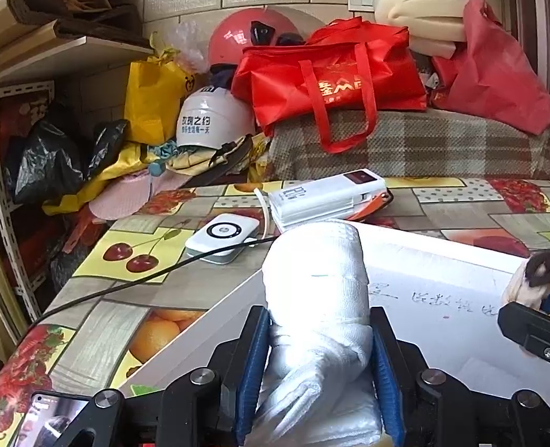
Could you estimate how far the point at (374, 138) is from the camera, in cm?
Answer: around 65 cm
which is deeper the point at (79, 286) or the point at (409, 108)
Answer: the point at (409, 108)
Identify whichever of the point at (124, 270) and the point at (275, 142) lies farther from the camera.
Answer: the point at (275, 142)
Let me know whether the point at (473, 48) is farther from the camera than 100 cm. Write 1 for yes and 0 for no.
Answer: 0
